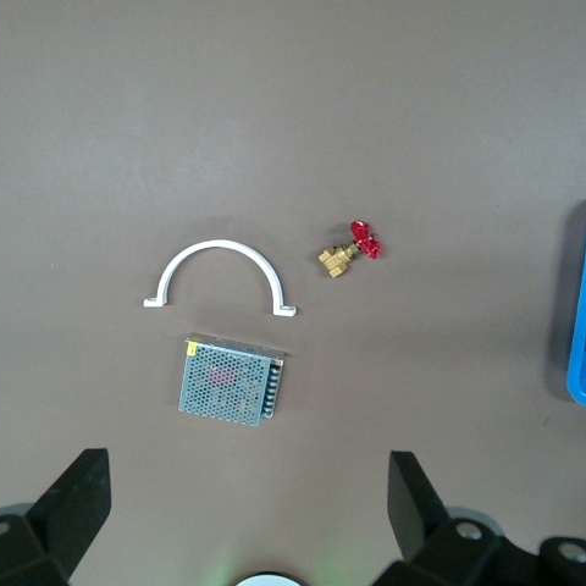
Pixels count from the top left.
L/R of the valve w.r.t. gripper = right
